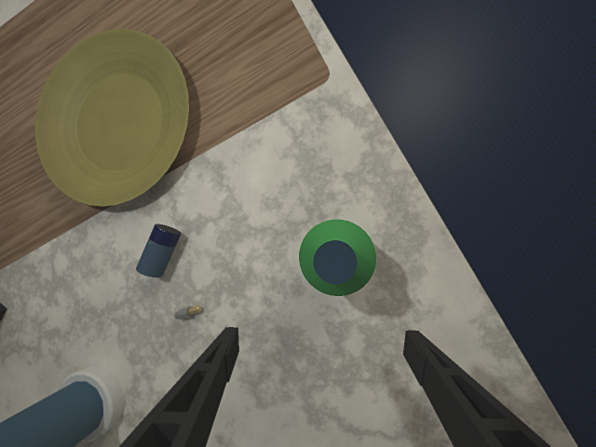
Query: does the gripper's pointing line pass within 0.4 inches of the bottle
Return JSON.
Result: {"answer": false}
Query: Work out how much the end effector should move sideways and vertically to point at the plate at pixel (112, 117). (in inches) Round it. Return JSON. Positive means left and up.
Result: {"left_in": 11, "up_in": 6}
Query: Which is closer to your fingertips, the spot at pixel (178, 77) or the plug? Return JSON.
Result: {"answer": "plug"}
Query: What's the distance from the claw tips to the battery, in inches? Round it. Return JSON.
Result: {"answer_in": 11}
Query: In the approach direction, what's the distance between the fingertips and the bottle, in inches? Round it. Return JSON.
Result: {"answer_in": 3}
Query: Compute the distance from the fingertips to the spot at pixel (104, 135). (in inches) Round it. Return JSON.
Result: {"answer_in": 17}
Query: What advance is still needed to bring the fingertips level with the plate, in inches? Round it. Return JSON.
Result: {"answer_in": 11}
Query: Looking at the image, how far left or right of the fingertips is the spot at pixel (148, 273), in inches? Round it. Return JSON. Positive means left.
Result: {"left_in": 8}
